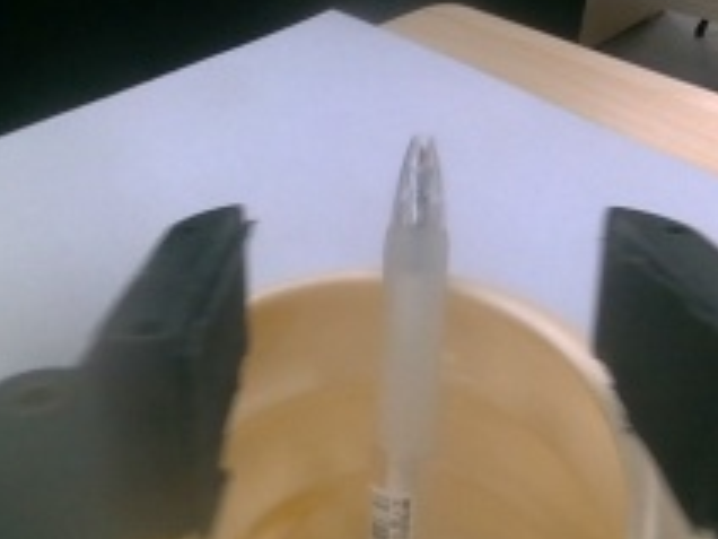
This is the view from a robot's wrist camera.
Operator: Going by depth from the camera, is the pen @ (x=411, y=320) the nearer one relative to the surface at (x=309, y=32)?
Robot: Yes
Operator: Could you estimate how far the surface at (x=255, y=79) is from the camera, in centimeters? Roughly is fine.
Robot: Approximately 44 cm.
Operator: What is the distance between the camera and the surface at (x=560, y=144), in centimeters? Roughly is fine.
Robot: Close to 34 cm.
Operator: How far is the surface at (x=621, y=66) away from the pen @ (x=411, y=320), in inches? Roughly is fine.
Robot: approx 15 in
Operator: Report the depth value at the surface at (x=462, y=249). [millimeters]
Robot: It's 296 mm away.
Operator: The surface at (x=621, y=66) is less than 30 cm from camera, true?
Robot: No
